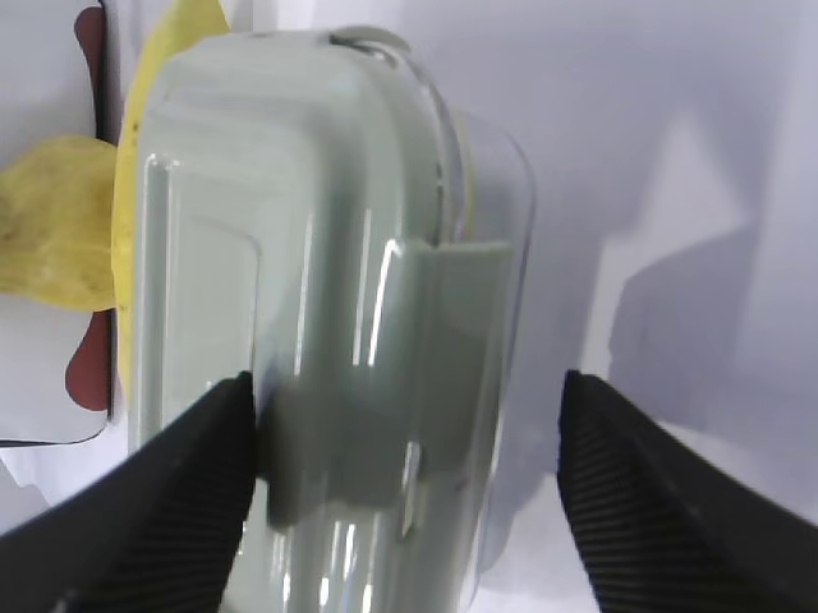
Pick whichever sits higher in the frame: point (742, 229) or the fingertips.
point (742, 229)
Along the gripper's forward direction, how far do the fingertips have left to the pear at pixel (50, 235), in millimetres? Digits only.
128
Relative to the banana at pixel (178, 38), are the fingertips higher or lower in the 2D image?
lower
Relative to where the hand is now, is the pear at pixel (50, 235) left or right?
left
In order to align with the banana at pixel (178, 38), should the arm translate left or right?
left
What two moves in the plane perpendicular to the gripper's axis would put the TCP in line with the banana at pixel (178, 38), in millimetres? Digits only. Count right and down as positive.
(-71, -61)
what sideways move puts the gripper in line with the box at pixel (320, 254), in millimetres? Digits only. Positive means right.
-13
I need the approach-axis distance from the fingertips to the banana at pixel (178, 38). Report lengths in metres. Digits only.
0.121
